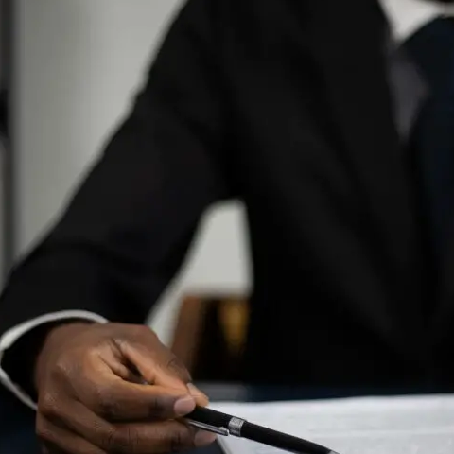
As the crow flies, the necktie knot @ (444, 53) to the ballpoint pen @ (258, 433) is forty-six centimetres.
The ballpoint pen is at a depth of eighty-one centimetres.
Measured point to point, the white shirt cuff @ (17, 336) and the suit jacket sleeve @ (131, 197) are twenty centimetres apart.
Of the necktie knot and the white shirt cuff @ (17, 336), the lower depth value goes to the white shirt cuff.
